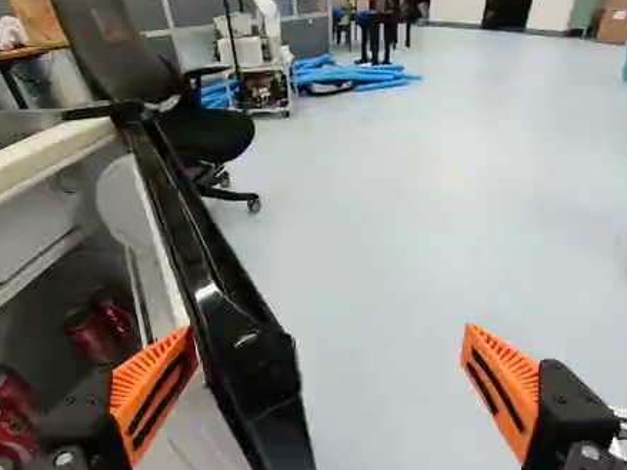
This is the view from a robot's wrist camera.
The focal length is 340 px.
viewer distance to pixel column 502, row 5: 6.34 meters
front-most of pixel column 567, row 345, pixel column 502, row 202: Pixel column 567, row 345
farther from viewpoint pixel column 277, row 173 vs pixel column 3, row 167: Pixel column 277, row 173
pixel column 587, row 306 depth: 1.13 meters
depth reading for pixel column 26, row 9: 2.24 meters
measured distance pixel column 26, row 9 to pixel column 502, row 5: 7.23 meters
